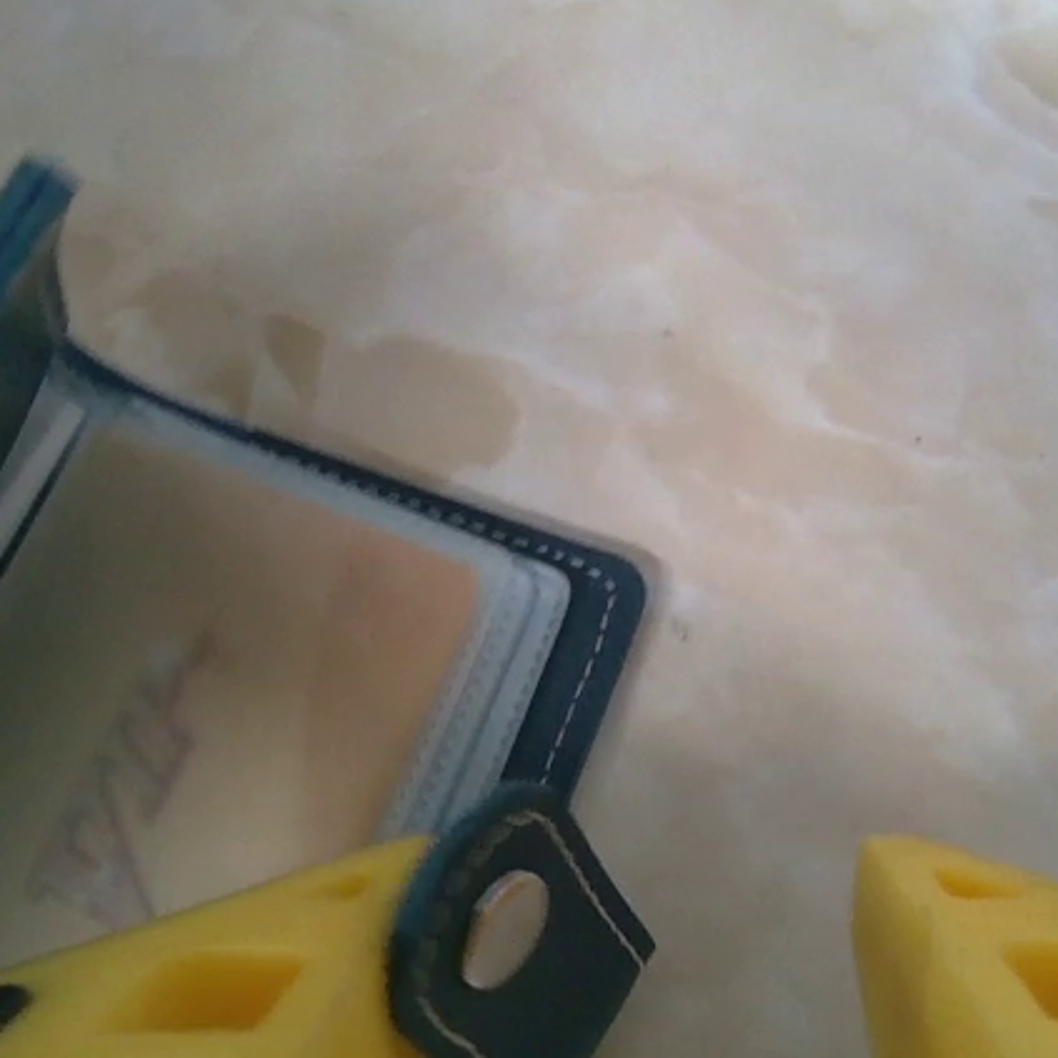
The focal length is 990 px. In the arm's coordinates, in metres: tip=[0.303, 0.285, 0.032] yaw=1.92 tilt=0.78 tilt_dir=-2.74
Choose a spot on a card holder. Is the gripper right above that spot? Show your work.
Card holder: at (181, 654)
Where the gripper would land: (666, 878)
Gap right in the picture ≈ -0.060 m
Gap up in the picture ≈ 0.026 m
Picture right, in the arm's axes = (cos(yaw), sin(yaw)) = (cos(1.92), sin(1.92)) = (-0.342, 0.940)
Picture up, in the arm's axes = (-sin(yaw), cos(yaw)) = (-0.940, -0.342)
Move = gap right × picture right + gap up × picture up = -0.060 × (-0.342, 0.940) + 0.026 × (-0.940, -0.342) = (-0.004, -0.065) m
Goal = tip + move = (0.303, 0.285) + (-0.004, -0.065) = (0.299, 0.220) m
Length of the move = √((-0.004)² + (-0.065)²) = 0.065 m
Lined up (within 0.02 m)? 0.065 ≥ 0.02, so no
